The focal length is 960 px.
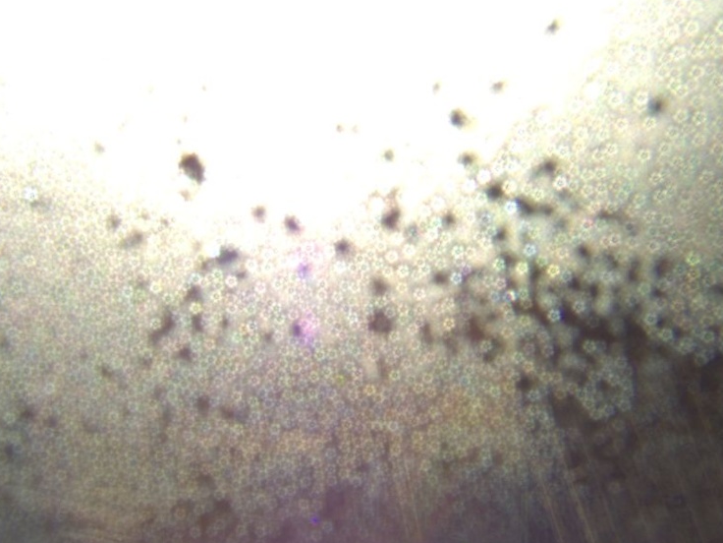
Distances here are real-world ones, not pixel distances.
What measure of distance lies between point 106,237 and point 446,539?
2054 centimetres

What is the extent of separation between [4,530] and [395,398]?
3783 mm

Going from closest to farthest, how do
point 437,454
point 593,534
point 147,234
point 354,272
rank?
point 593,534 → point 437,454 → point 354,272 → point 147,234

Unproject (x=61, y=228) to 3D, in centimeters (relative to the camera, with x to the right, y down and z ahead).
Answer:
(-767, -104, 2455)

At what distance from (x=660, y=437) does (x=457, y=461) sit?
5.11ft

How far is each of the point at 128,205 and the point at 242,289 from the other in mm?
8834

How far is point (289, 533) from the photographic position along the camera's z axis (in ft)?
26.4

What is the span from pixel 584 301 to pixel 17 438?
366 inches

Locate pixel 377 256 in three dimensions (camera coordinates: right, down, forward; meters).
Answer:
(0.15, -0.13, 9.69)

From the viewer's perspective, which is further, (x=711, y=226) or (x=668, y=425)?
(x=711, y=226)

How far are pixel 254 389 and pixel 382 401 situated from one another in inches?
58.3

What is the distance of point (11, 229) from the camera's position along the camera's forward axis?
25556 millimetres

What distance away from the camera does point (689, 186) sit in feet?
58.6

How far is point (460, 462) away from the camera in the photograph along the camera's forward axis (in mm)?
7099

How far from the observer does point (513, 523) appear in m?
6.35

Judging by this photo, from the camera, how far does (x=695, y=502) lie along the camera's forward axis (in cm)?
683

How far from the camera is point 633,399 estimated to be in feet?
22.6

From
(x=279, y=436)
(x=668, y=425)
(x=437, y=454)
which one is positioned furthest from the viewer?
(x=279, y=436)

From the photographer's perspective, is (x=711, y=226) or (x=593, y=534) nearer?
(x=593, y=534)

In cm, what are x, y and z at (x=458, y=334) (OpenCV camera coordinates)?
(81, 52, 823)

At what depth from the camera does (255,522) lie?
8.60m

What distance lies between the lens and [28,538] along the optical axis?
7996 millimetres

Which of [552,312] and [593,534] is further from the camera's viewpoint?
[552,312]
